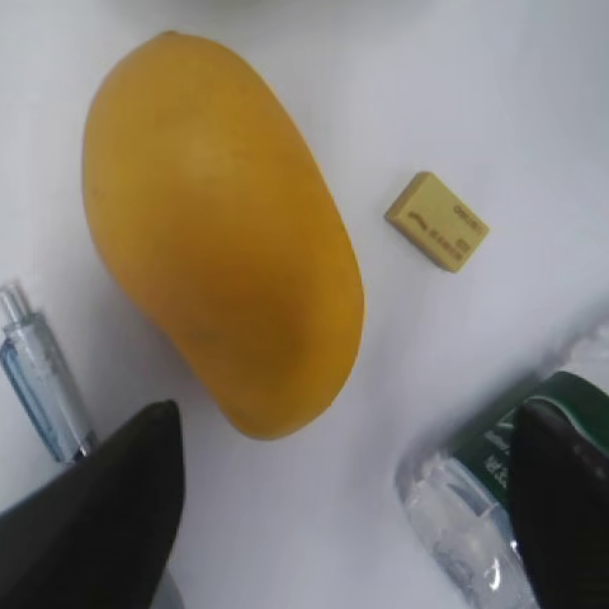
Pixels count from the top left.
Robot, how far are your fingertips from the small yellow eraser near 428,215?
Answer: approx 116 mm
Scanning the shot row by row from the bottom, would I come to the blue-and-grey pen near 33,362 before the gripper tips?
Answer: no
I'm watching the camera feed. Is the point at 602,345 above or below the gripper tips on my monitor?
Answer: above
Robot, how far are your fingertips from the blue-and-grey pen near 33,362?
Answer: approx 116 mm
